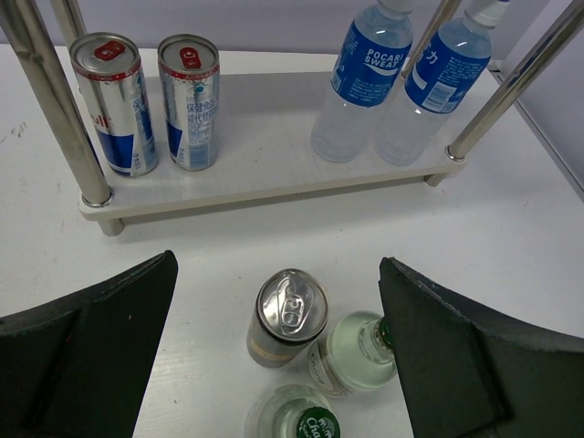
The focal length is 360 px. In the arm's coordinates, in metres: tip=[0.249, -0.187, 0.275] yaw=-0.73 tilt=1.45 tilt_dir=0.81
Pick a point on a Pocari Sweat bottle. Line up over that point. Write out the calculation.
Pocari Sweat bottle: at (378, 41)
Spot straight below the gripper: (226, 370)
Error right in the image: about 0.089 m
Error up in the image: about 0.243 m
Image right, in the arm's axes = (cos(yaw), sin(yaw)) = (cos(-0.73), sin(-0.73)) = (0.745, -0.667)
Image up, in the arm's axes = (-sin(yaw), cos(yaw)) = (0.667, 0.745)
Move = error right * image right + error up * image up = 0.089 * (0.745, -0.667) + 0.243 * (0.667, 0.745) = (0.228, 0.122) m
New position = tip + move = (0.249, -0.187) + (0.228, 0.122) = (0.477, -0.065) m
Length of the move = sqrt(0.228^2 + 0.122^2) = 0.259 m
Already lined up (within 0.02 m)? 0.259 >= 0.02, so no
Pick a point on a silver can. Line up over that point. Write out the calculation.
Silver can: at (187, 57)
Spot straight below the gripper: (226, 370)
Error right in the image: about -0.073 m
Error up in the image: about 0.212 m
Image right, in the arm's axes = (cos(yaw), sin(yaw)) = (cos(-0.73), sin(-0.73)) = (0.745, -0.667)
Image up, in the arm's axes = (-sin(yaw), cos(yaw)) = (0.667, 0.745)
Move = error right * image right + error up * image up = -0.073 * (0.745, -0.667) + 0.212 * (0.667, 0.745) = (0.087, 0.207) m
New position = tip + move = (0.249, -0.187) + (0.087, 0.207) = (0.336, 0.020) m
Length of the move = sqrt(0.087^2 + 0.207^2) = 0.225 m
Already lined up (within 0.02 m)? 0.225 >= 0.02, so no
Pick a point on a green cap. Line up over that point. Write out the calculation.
Green cap: at (317, 423)
Spot straight below the gripper: (226, 370)
Error right in the image: about 0.045 m
Error up in the image: about -0.053 m
Image right, in the arm's axes = (cos(yaw), sin(yaw)) = (cos(-0.73), sin(-0.73)) = (0.745, -0.667)
Image up, in the arm's axes = (-sin(yaw), cos(yaw)) = (0.667, 0.745)
Move = error right * image right + error up * image up = 0.045 * (0.745, -0.667) + (-0.053) * (0.667, 0.745) = (-0.002, -0.070) m
New position = tip + move = (0.249, -0.187) + (-0.002, -0.070) = (0.247, -0.257) m
Length of the move = sqrt((-0.002)^2 + (-0.070)^2) = 0.070 m
Already lined up (within 0.02 m)? 0.070 >= 0.02, so no
